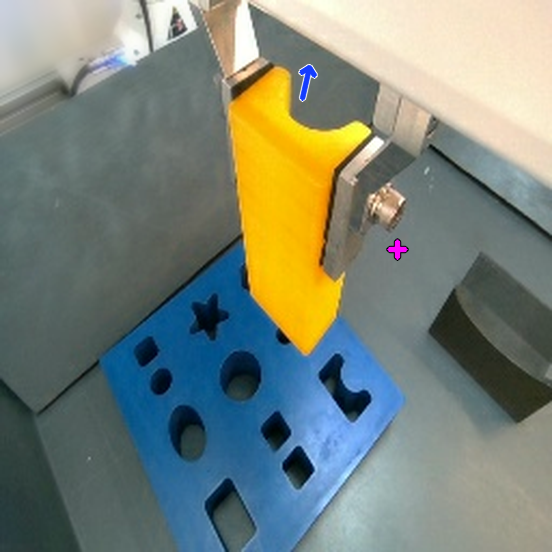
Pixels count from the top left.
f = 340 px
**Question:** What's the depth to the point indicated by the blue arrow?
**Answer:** ~481 mm

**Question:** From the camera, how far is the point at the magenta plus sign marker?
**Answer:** ~487 mm

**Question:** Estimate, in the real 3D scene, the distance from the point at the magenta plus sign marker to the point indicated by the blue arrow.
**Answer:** ~233 mm

